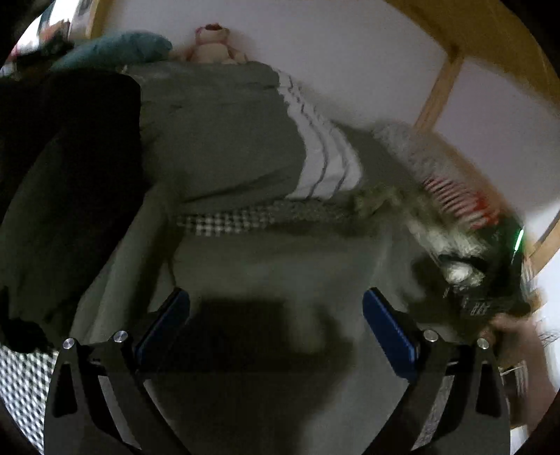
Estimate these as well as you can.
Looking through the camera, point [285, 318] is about 22.7 centimeters away.
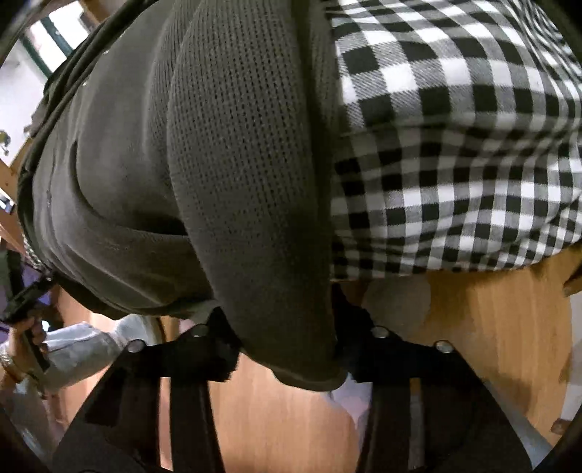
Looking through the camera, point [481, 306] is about 27.5 centimeters away.
